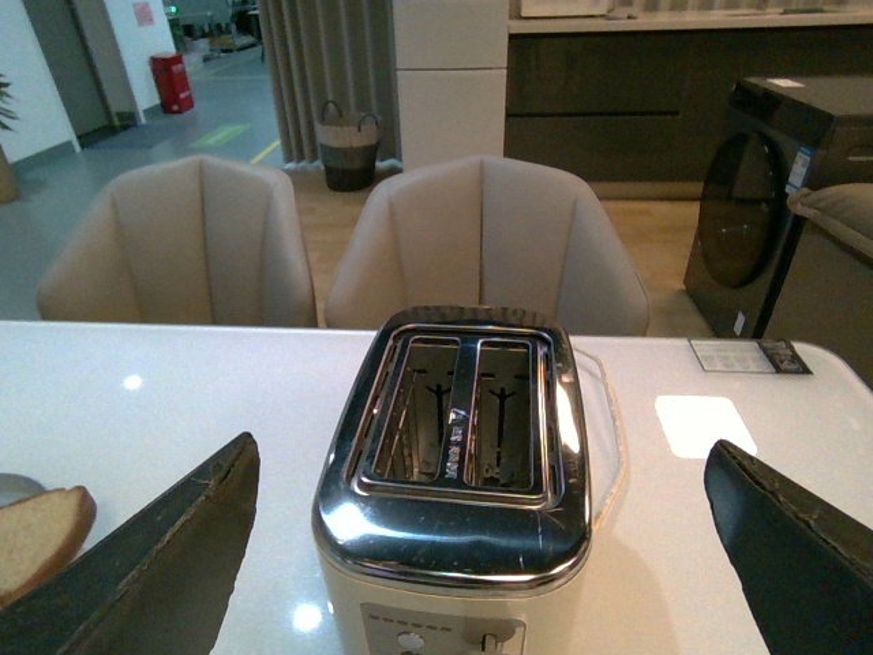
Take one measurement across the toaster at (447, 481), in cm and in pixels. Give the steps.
Actual size: about 15.4 cm
Edge pixels: (319, 481), (588, 481)
Apparent size = 588 - 319 = 269 px
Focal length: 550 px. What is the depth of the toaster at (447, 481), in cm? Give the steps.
Depth = focal length * actual size / apparent size = 550 * 15.4 / 269 = 31.5 cm
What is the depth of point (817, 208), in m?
1.486
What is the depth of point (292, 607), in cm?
44.6
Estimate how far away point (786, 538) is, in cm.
7.9
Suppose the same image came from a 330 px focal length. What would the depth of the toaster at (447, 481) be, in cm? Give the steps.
Depth = focal length * actual size / apparent size = 330 * 15.4 / 269 = 18.9 cm
